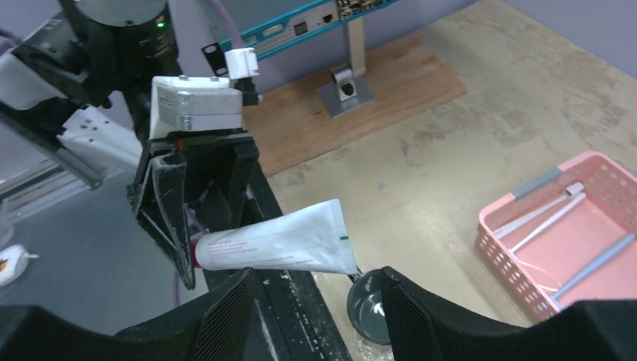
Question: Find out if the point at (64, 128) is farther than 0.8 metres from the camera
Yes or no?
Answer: no

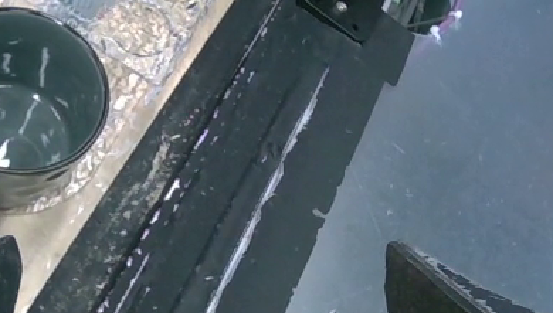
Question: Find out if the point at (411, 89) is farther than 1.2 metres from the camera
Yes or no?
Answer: no

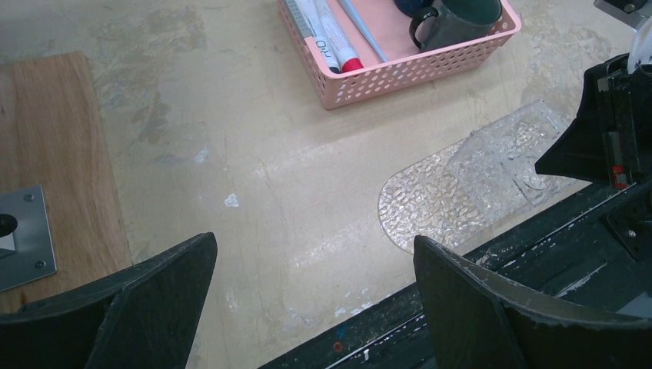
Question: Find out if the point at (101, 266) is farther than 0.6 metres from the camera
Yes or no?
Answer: no

